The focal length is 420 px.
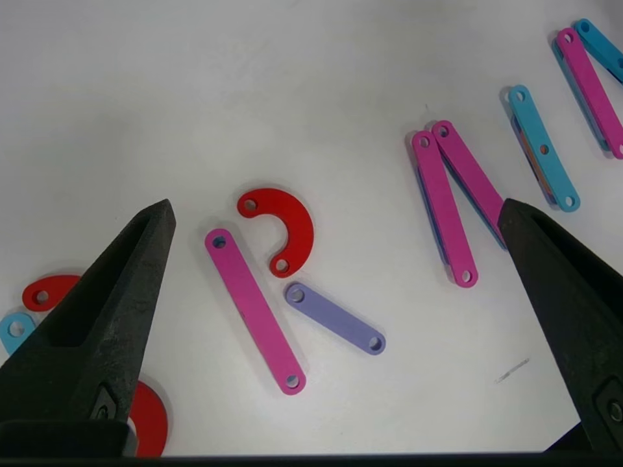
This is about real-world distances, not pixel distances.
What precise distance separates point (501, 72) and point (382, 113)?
0.401 feet

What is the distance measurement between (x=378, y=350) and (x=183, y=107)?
233 millimetres

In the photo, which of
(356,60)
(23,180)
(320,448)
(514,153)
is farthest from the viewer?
(514,153)

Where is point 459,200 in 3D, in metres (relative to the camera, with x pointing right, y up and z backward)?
(0.123, 0.027, -0.349)

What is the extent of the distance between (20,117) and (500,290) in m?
0.387

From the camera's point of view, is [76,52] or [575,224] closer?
[76,52]

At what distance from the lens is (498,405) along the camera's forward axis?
345mm

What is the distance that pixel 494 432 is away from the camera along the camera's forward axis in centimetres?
34.3

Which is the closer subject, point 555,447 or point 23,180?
point 23,180

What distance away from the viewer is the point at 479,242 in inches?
13.84

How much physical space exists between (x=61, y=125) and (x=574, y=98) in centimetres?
42.9

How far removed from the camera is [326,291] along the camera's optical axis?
1.048 feet

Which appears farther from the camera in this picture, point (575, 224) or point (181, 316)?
point (575, 224)

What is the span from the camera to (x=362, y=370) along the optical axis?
0.322 m

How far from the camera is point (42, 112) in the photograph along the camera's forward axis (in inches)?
11.18

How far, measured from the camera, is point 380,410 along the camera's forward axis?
32.3 cm

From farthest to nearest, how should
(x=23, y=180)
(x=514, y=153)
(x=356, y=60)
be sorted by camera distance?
(x=514, y=153) → (x=356, y=60) → (x=23, y=180)

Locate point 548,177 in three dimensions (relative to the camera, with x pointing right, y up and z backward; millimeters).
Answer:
(203, 48, -359)

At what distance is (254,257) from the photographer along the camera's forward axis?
0.309m

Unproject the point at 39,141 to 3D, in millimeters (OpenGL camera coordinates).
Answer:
(-186, 63, -282)

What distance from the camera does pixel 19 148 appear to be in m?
0.279

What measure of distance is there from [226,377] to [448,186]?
22.4 centimetres

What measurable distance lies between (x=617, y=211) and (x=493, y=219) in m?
0.139
